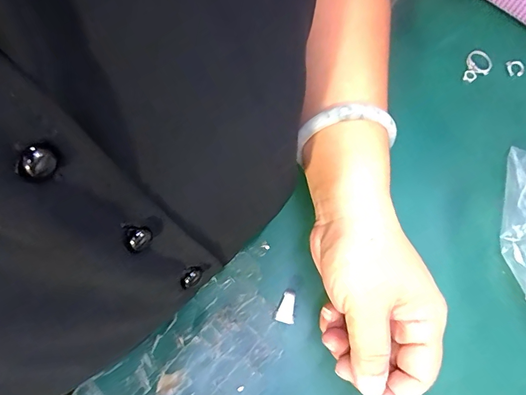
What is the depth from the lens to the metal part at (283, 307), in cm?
27.9
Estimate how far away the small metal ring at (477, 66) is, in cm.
33.8
